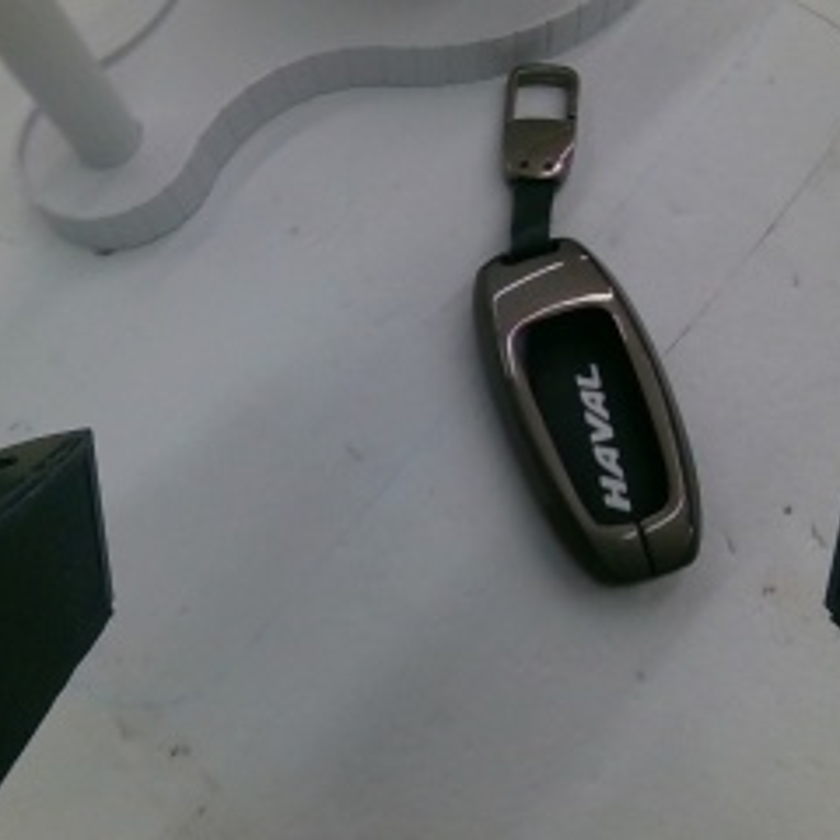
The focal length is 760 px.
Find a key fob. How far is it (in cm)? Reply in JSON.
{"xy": [579, 383], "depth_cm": 18.2}
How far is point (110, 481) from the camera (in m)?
0.205
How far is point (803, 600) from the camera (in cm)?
17.6
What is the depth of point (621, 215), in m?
0.213
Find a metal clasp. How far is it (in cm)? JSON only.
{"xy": [537, 134], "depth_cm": 21.6}
